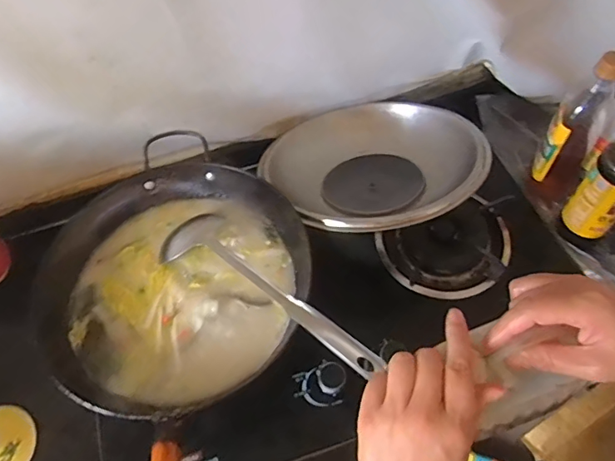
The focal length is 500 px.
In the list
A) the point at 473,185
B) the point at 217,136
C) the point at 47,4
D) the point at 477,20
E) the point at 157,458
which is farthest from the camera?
the point at 217,136

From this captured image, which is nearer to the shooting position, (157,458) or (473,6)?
(157,458)

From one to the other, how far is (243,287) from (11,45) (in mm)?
413

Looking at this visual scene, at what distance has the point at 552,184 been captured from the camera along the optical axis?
870 mm

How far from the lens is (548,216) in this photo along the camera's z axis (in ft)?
2.629

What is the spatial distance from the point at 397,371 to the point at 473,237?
1.624ft

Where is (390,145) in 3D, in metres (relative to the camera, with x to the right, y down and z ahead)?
(0.138, -0.142, 0.828)

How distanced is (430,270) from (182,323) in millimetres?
382

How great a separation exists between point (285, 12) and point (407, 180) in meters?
0.315

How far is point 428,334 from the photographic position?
2.808 ft

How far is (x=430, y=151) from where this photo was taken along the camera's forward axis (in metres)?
0.813

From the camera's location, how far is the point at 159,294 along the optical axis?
671mm

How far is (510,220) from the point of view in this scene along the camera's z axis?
80.3 centimetres

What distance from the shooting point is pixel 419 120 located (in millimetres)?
832

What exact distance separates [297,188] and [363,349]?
33.4 centimetres

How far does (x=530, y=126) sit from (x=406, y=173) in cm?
27.8

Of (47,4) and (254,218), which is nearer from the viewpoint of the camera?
(47,4)

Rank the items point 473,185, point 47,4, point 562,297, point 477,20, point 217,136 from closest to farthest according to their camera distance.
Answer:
1. point 562,297
2. point 47,4
3. point 473,185
4. point 477,20
5. point 217,136

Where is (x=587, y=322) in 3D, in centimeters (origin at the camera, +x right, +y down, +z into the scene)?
(18.2, 6.0, 32.1)

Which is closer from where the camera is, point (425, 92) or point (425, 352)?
point (425, 352)

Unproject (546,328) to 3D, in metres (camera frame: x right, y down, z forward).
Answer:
(0.162, 0.066, 0.335)

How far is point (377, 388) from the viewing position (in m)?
0.341

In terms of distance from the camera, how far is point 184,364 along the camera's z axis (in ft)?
2.013
